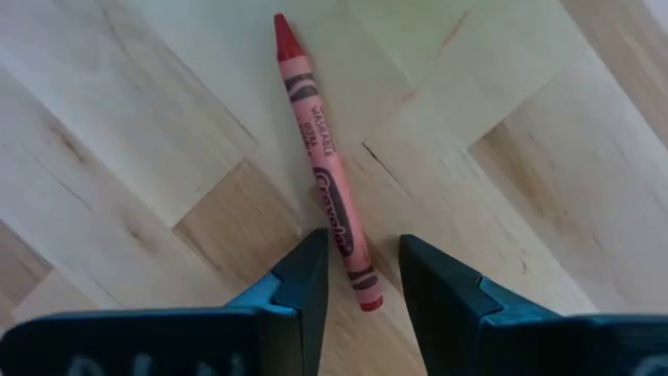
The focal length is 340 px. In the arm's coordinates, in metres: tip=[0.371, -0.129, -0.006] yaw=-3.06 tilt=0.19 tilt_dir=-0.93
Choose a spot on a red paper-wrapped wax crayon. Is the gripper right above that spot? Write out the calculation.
Red paper-wrapped wax crayon: pixel (325, 168)
Where the gripper would land: (373, 245)
Gap right in the picture ≈ -0.015 m
Gap up in the picture ≈ 0.024 m
Picture right, in the arm's axes = (cos(yaw), sin(yaw)) = (cos(-3.06), sin(-3.06)) = (-0.997, -0.082)
Picture up, in the arm's axes = (-sin(yaw), cos(yaw)) = (0.082, -0.997)
Move = gap right × picture right + gap up × picture up = -0.015 × (-0.997, -0.082) + 0.024 × (0.082, -0.997) = (0.017, -0.023) m
Target = tip + move = (0.371, -0.129) + (0.017, -0.023) = (0.388, -0.152) m
Length of the move = √(0.017² + (-0.023)²) = 0.029 m
Lined up (within 0.02 m)? 0.029 ≥ 0.02, so no
